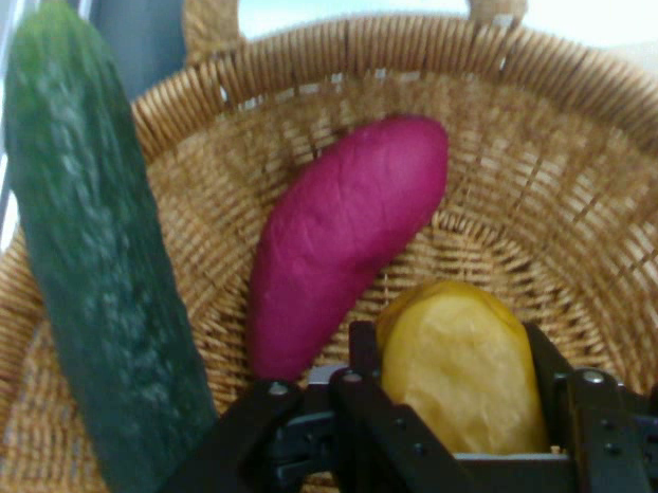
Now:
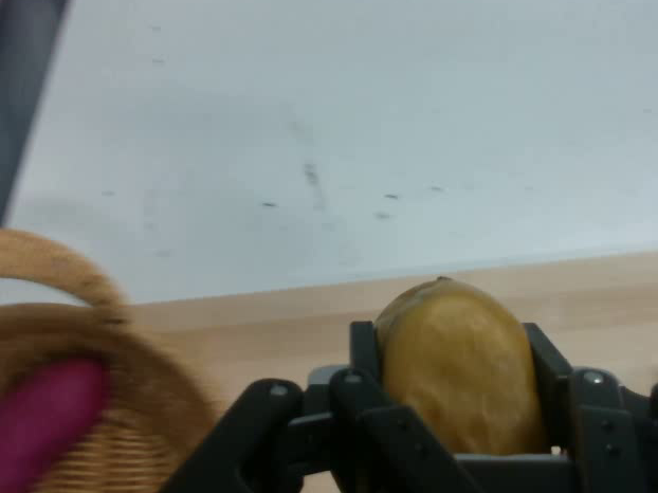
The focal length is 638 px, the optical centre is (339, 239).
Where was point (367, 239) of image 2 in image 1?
out of view
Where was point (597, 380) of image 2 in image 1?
on the gripper
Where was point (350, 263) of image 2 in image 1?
out of view
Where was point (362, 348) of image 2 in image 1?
on the gripper
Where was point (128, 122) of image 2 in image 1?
out of view
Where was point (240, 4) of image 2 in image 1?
out of view
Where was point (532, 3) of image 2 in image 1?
out of view
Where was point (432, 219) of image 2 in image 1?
out of view
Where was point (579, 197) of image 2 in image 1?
out of view
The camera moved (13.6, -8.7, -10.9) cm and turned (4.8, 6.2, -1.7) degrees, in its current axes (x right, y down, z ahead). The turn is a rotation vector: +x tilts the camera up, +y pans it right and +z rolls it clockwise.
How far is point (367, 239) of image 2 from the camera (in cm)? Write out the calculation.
Same point in image 1: out of view, so can't triangulate
Depth ≈ 41.4 cm
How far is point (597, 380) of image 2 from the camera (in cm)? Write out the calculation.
Same point in image 1: it moves with the camera, so can't triangulate
Depth ≈ 13.3 cm
